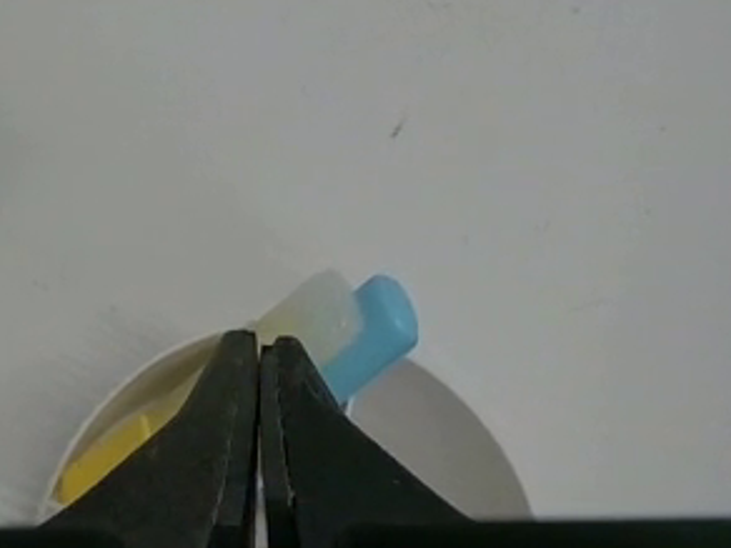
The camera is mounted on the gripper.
> What depth would a depth sensor at the camera report for the surface at (389, 26)? Round it.
46 cm.
> Depth reading at the surface at (602, 111)? Round it.
49 cm.
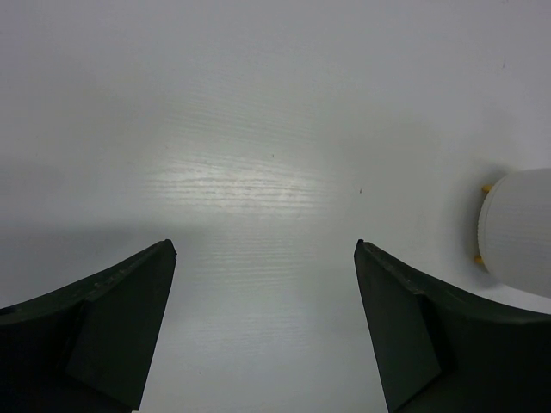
> What depth would a depth sensor at the camera report for the surface at (504, 195)? Round it.
38 cm.
> Depth reading at the surface at (263, 310)? Round it.
30 cm.
